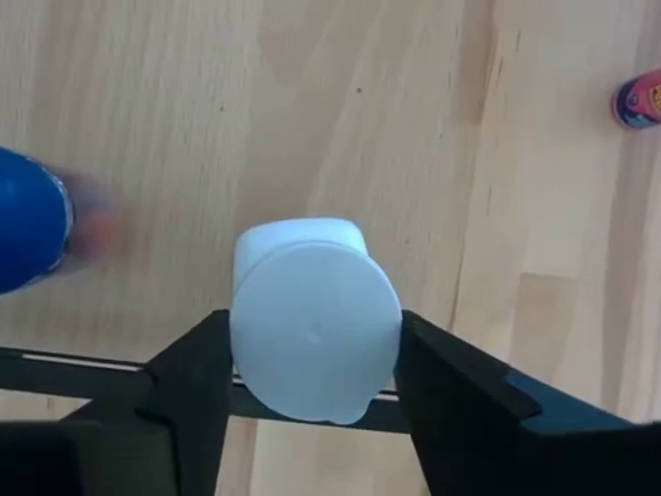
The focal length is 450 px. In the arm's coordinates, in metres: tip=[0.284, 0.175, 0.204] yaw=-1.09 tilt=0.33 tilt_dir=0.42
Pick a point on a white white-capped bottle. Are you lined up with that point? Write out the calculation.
White white-capped bottle: pixel (313, 324)
Going straight down, the gripper lands at: (319, 327)
Error right in the image ~ -0.003 m
Error up in the image ~ 0.004 m
Image right, in the arm's axes = (cos(yaw), sin(yaw)) = (cos(-1.09), sin(-1.09)) = (0.462, -0.887)
Image up, in the arm's axes = (-sin(yaw), cos(yaw)) = (0.887, 0.462)
Move = error right * image right + error up * image up = -0.003 * (0.462, -0.887) + 0.004 * (0.887, 0.462) = (0.002, 0.005) m
Target = tip + move = (0.284, 0.175) + (0.002, 0.005) = (0.286, 0.180) m
Length of the move = sqrt(0.002**2 + 0.005**2) = 0.005 m
Lined up (within 0.02 m)? 0.005 < 0.02, so yes
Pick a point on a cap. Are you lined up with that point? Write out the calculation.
Cap: pixel (389, 361)
Going straight down, the gripper lands at: (319, 327)
Error right in the image ~ 0.014 m
Error up in the image ~ -0.005 m
Image right, in the arm's axes = (cos(yaw), sin(yaw)) = (cos(-1.09), sin(-1.09)) = (0.462, -0.887)
Image up, in the arm's axes = (-sin(yaw), cos(yaw)) = (0.887, 0.462)
Move = error right * image right + error up * image up = 0.014 * (0.462, -0.887) + (-0.005) * (0.887, 0.462) = (0.002, -0.015) m
Target = tip + move = (0.284, 0.175) + (0.002, -0.015) = (0.286, 0.160) m
Length of the move = sqrt(0.002**2 + (-0.015)**2) = 0.015 m
Lined up (within 0.02 m)? 0.015 < 0.02, so yes
